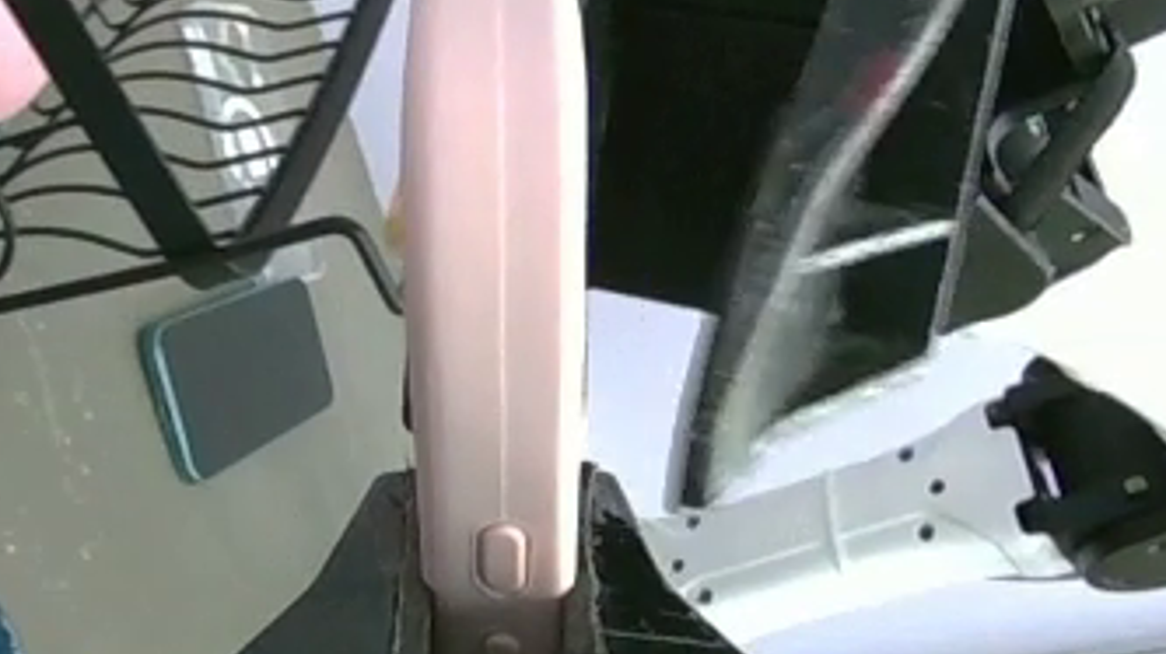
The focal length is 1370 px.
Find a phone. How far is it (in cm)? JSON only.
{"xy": [239, 365], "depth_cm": 64.5}
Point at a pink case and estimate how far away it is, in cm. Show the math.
Position in the image: (495, 43)
Endpoints: (418, 469), (579, 470)
Apparent size = √((579 − 418)² + (470 − 469)²) = 161 px
True size ≈ 1.2 cm
Depth = focal length × true size ÷ apparent size = 1370 × 1.2 ÷ 161 = 10.2 cm
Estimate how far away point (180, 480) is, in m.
0.58
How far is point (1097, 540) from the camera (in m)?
0.53
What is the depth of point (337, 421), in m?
0.75
